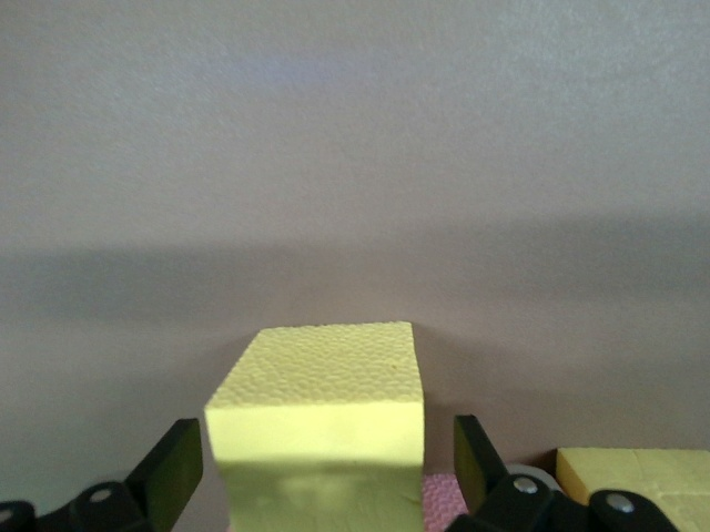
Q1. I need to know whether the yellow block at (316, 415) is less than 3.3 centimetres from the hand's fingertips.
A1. no

